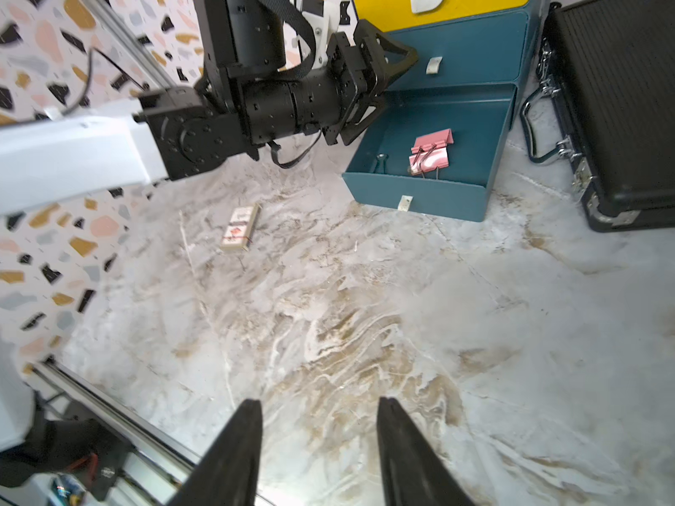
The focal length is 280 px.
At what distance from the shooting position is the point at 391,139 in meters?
0.479

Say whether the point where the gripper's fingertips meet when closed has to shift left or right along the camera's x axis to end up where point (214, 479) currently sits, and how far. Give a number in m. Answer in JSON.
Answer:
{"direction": "left", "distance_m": 0.022}

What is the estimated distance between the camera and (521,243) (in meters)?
0.336

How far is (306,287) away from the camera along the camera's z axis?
0.418 meters

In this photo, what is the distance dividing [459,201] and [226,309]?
37.2cm

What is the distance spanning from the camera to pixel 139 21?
659mm

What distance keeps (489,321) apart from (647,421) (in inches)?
4.94

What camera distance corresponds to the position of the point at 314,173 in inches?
20.54

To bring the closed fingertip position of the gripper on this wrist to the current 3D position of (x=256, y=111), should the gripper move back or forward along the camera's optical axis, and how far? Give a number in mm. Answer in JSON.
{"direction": "forward", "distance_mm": 163}

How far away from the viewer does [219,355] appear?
420mm

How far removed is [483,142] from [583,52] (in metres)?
0.126

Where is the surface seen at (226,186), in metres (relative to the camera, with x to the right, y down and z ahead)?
(-0.247, -0.138, 0.611)

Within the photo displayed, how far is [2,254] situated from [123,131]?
62.0cm

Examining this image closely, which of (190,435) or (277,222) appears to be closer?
(190,435)

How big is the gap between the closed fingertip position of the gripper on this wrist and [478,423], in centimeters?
25.0

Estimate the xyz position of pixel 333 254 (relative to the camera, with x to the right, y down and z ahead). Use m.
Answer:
(-0.007, 0.003, 0.426)

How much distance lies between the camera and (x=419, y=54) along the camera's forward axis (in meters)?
0.361

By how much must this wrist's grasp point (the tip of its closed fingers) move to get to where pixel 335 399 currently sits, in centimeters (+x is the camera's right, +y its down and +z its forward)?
(0.2, 11.0, 23.8)

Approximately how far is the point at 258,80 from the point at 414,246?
10.16 inches

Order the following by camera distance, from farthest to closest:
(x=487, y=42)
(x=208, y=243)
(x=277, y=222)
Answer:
(x=208, y=243)
(x=277, y=222)
(x=487, y=42)

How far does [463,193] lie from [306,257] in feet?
0.761

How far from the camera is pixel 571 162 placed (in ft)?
1.094

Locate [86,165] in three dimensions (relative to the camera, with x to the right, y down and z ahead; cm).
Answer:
(-19.8, -6.4, 21.1)

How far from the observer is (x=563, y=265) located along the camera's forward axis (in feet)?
1.019

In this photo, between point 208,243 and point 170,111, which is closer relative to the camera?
point 170,111

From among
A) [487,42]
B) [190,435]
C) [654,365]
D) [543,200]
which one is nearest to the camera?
[654,365]

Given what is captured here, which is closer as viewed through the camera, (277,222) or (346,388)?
(346,388)
